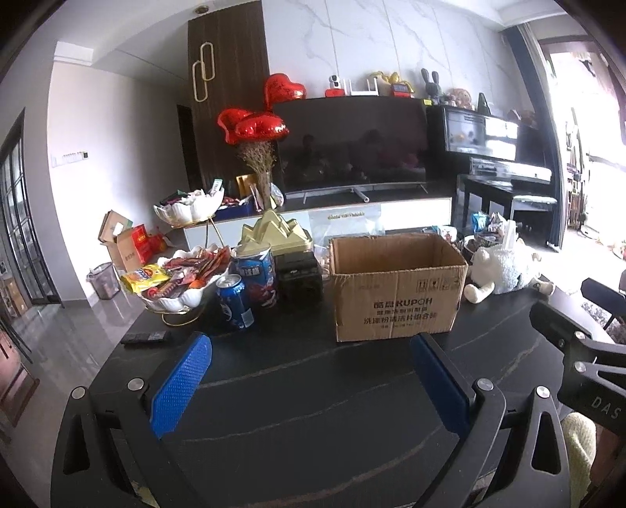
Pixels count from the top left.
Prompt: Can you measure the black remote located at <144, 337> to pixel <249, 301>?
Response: ~0.291 m.

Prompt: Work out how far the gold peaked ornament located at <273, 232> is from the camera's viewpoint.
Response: ~0.616 m.

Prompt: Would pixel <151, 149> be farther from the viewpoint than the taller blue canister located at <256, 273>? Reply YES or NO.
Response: YES.

